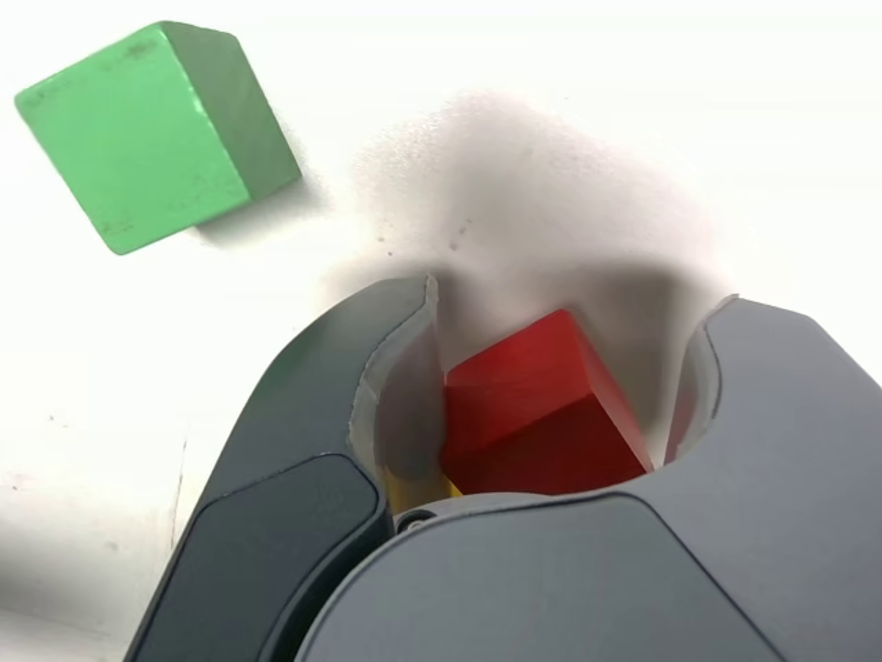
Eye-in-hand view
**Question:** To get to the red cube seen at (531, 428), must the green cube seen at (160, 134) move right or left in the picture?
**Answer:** right

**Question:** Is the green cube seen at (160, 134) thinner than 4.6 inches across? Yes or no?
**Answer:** yes

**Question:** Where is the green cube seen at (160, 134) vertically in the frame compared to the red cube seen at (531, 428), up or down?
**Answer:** up

